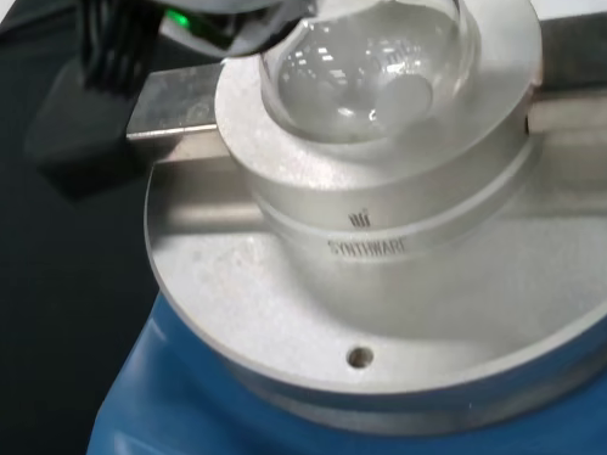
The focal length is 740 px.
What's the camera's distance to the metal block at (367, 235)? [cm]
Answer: 16.9 cm or so.
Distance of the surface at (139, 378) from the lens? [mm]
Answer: It's about 211 mm away.
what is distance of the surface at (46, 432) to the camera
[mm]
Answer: That's 281 mm.
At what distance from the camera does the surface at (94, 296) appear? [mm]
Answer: Approximately 316 mm.
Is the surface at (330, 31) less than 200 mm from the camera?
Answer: yes
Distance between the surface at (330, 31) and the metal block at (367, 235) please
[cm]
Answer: My estimate is 4.6 cm.
